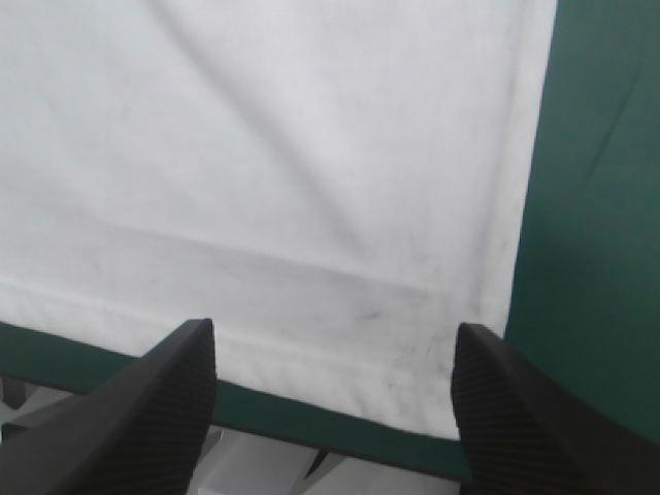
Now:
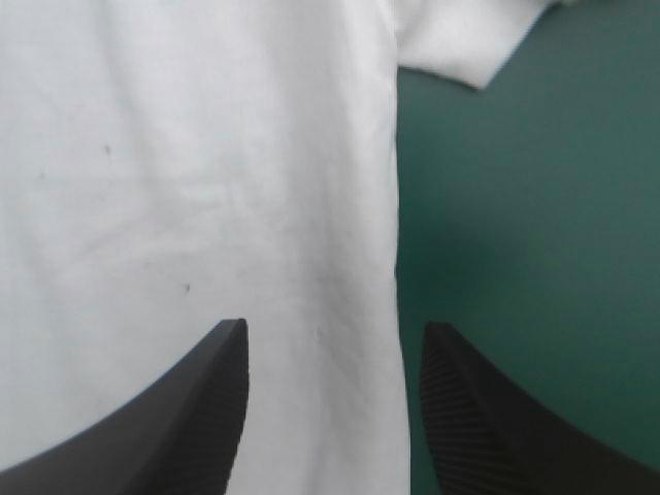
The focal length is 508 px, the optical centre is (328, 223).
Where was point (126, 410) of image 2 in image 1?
on the gripper
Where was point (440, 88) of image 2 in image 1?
out of view
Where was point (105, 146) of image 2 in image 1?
out of view
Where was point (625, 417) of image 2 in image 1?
out of view
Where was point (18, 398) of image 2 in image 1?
out of view
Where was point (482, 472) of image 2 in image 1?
on the gripper
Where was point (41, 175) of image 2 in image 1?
out of view
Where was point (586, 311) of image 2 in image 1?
out of view
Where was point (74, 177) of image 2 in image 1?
out of view
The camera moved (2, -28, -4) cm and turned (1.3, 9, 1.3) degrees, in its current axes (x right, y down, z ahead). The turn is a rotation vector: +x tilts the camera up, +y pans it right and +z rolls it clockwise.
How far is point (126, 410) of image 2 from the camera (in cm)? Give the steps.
In image 1: it moves with the camera, so can't triangulate
Estimated depth ≈ 8.0 cm
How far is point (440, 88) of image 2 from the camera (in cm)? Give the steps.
In image 1: out of view, so can't triangulate
Estimated depth ≈ 16.4 cm
